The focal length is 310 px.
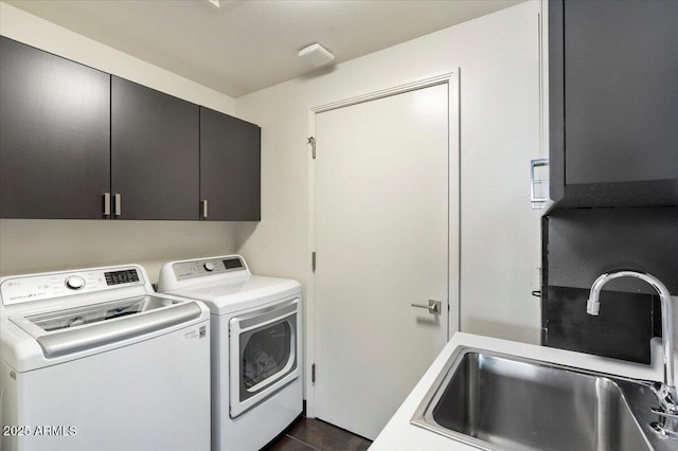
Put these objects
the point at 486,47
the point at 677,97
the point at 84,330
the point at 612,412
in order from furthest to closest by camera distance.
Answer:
the point at 486,47 > the point at 84,330 > the point at 612,412 > the point at 677,97

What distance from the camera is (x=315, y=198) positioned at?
2225 mm

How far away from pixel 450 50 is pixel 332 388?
2.25 metres

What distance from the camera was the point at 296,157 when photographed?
232cm

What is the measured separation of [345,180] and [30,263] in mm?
1803

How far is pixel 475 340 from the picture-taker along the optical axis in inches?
53.9

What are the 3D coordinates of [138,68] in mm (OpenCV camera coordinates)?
(-1337, -1048, 2070)

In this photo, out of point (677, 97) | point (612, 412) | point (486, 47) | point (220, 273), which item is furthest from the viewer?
point (220, 273)

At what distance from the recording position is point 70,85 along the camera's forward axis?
1.47 meters

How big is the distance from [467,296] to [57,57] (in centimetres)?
233

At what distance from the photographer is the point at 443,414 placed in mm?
957

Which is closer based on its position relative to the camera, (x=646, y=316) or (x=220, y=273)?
(x=646, y=316)

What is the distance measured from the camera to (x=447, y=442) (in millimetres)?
738

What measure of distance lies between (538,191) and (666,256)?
20.0 inches

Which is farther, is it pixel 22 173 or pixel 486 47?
pixel 486 47

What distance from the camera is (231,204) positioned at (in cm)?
227

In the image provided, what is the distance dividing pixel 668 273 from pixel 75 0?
2.69 meters

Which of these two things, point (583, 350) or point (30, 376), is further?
point (583, 350)

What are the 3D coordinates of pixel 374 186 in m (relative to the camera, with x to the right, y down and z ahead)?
(0.22, -0.25, 1.97)

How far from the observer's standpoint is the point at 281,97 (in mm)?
2408

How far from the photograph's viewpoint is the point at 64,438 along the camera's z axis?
110 cm

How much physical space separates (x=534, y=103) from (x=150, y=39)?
84.6 inches

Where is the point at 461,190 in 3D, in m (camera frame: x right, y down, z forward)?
(0.67, -0.19, 1.71)
